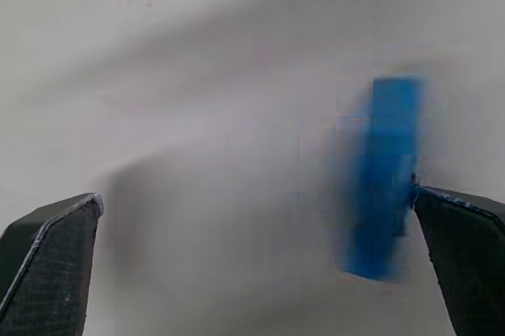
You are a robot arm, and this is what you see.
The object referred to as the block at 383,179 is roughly 0.049 metres long.
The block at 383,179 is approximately 0.014 metres in width.
